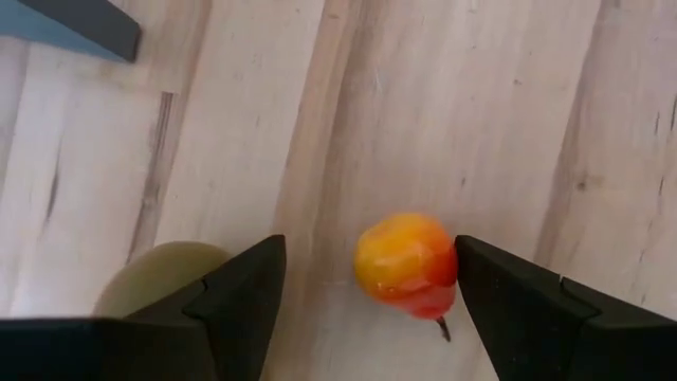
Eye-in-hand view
In this picture, how far from the camera is the tiny orange-red fruit seen at column 405, row 254?

95 mm

Give your best guess for how wide the tiny orange-red fruit seen at column 405, row 254 is.

30 mm

